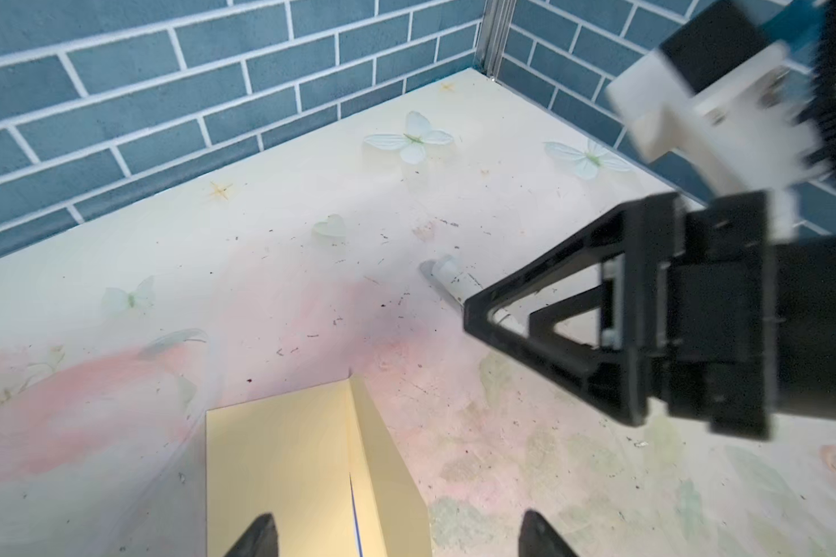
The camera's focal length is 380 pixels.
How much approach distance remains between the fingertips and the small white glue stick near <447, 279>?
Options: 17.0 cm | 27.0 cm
27.0 cm

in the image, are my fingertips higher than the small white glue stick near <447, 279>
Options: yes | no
no

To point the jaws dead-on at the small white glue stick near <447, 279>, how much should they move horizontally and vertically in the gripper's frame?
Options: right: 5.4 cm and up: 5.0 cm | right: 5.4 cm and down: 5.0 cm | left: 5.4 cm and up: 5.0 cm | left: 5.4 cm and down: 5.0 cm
right: 5.4 cm and down: 5.0 cm

